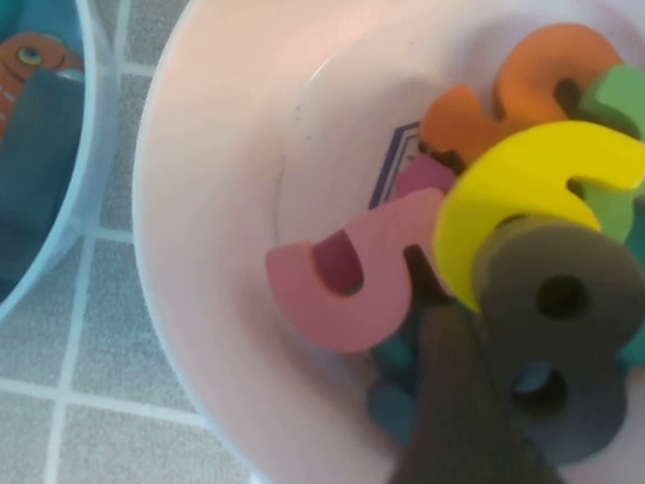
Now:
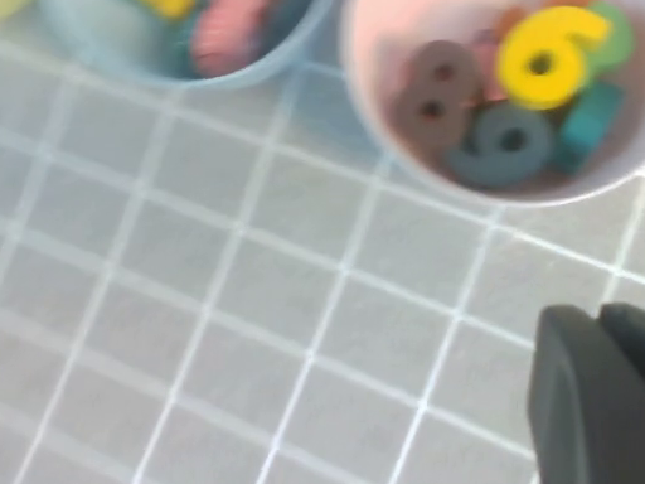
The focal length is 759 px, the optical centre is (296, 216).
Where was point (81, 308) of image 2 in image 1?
out of view
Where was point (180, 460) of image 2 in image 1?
out of view
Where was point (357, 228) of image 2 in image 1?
out of view
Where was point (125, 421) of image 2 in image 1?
out of view
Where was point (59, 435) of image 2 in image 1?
out of view
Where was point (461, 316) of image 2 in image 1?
out of view
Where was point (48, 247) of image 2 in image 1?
out of view
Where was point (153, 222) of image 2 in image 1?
out of view
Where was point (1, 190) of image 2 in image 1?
out of view
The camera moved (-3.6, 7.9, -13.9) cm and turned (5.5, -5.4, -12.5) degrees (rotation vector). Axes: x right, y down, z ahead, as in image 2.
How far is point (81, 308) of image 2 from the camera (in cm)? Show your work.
Match in image 1: out of view, so can't triangulate
Depth: about 32.7 cm
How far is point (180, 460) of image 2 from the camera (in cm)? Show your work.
Match in image 1: out of view, so can't triangulate
Depth: about 30.9 cm
